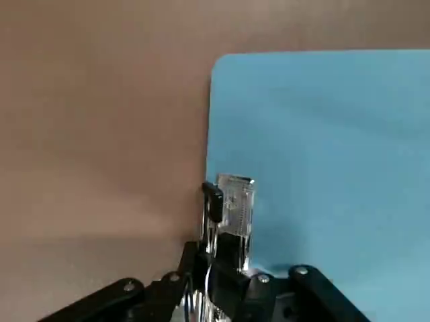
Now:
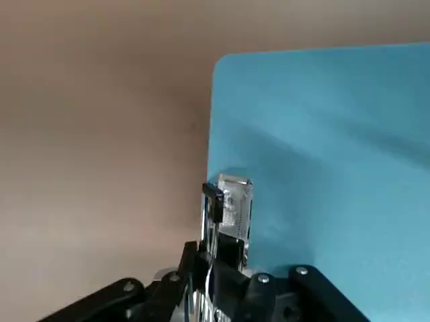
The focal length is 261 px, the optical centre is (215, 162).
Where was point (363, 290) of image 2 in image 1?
out of view
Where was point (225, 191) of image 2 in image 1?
moved
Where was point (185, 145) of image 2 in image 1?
out of view
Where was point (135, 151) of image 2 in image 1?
out of view
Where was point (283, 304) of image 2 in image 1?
on the gripper
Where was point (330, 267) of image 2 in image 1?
out of view
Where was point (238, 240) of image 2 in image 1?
moved
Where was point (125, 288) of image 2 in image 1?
on the gripper
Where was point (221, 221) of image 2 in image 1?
moved
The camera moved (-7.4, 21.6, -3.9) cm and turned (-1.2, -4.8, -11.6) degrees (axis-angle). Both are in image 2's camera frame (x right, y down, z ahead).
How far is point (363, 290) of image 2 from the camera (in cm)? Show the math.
Same point in image 1: out of view, so can't triangulate
Depth ≈ 16.9 cm
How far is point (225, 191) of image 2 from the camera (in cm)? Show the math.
Same point in image 1: it moved, so can't triangulate
Depth ≈ 15.7 cm
